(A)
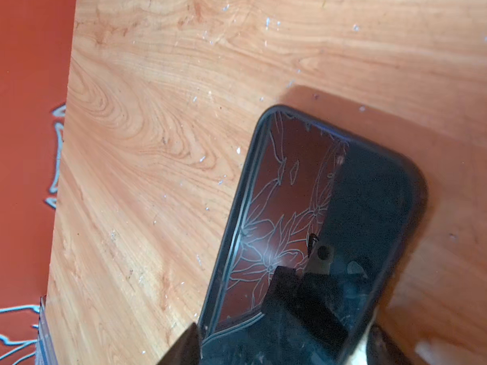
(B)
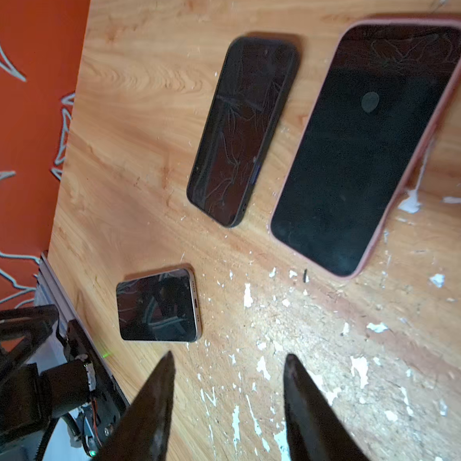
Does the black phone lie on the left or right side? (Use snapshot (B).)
Left
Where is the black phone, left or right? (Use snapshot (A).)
Right
